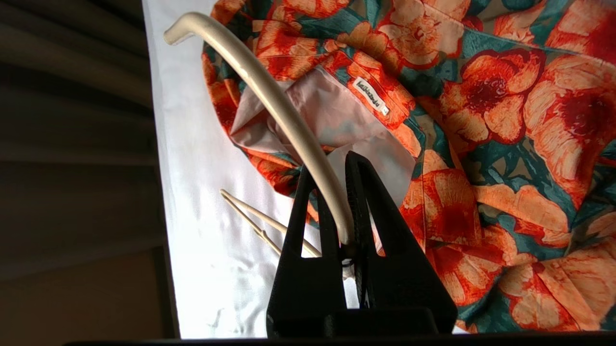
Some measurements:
- Could you check which is nearer to the camera, the point at [51, 130] or the point at [449, 171]?
- the point at [449, 171]
- Could you check which is nearer to the camera, the point at [66, 151] or the point at [485, 199]?
- the point at [485, 199]
- Could you check which is nearer to the camera, the point at [182, 234] or the point at [480, 79]?
- the point at [480, 79]
- Find the depth of the point at [420, 112]. (Unit: millimeters)
- 332 mm
- how far is the point at [485, 199] from the point at [182, 234] in real life
(Unit: millimeters)
- 421 mm
